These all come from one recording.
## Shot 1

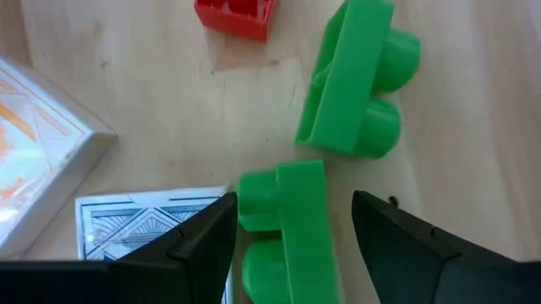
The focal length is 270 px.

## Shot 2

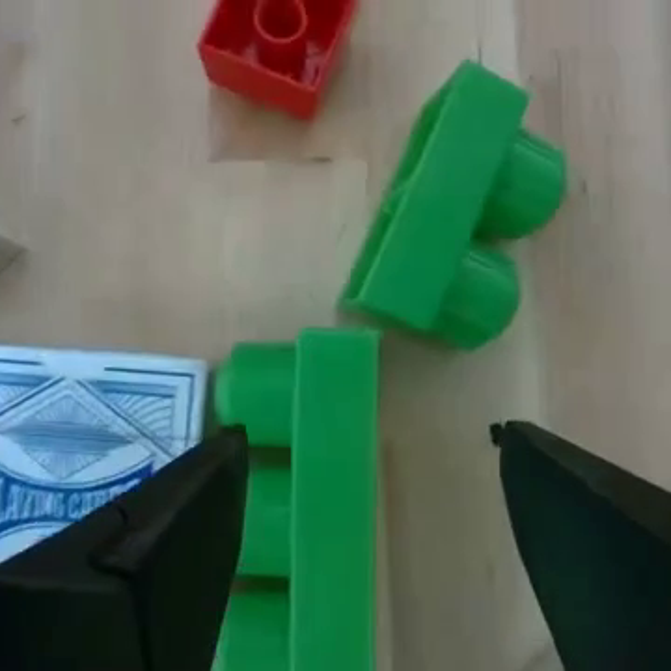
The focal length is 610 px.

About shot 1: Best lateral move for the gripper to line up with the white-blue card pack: left.
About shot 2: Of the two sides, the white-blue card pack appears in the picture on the left.
